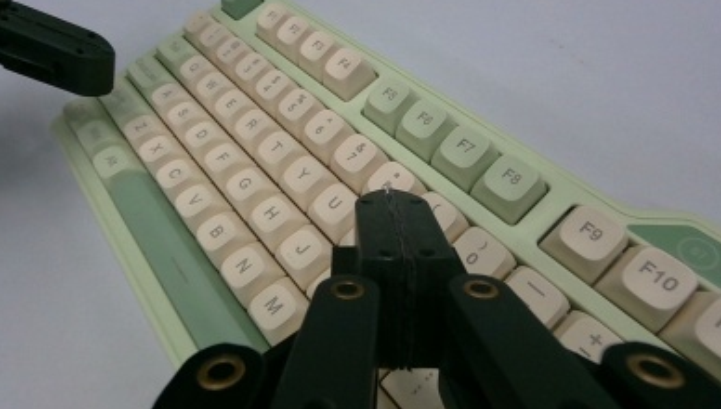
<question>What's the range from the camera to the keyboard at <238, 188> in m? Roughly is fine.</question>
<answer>0.16 m</answer>
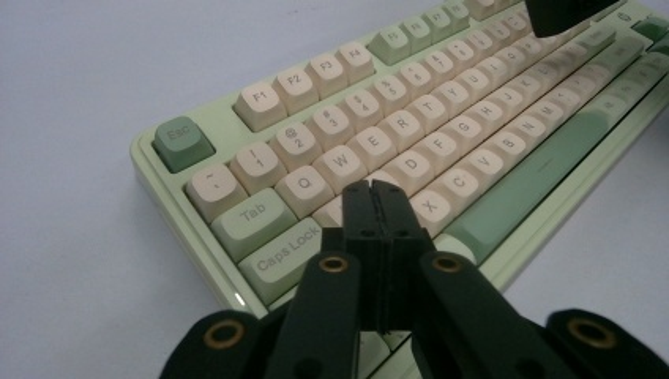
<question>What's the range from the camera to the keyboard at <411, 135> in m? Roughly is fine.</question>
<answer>0.16 m</answer>
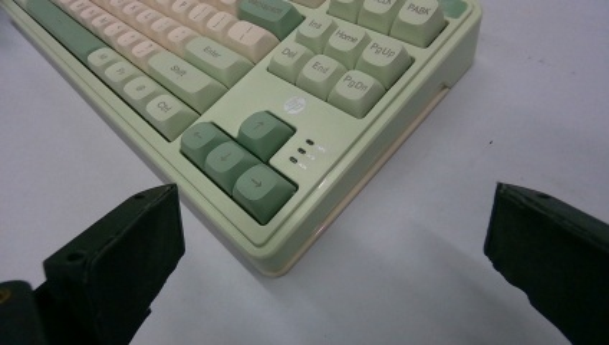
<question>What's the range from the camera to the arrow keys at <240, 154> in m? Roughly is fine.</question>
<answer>0.12 m</answer>
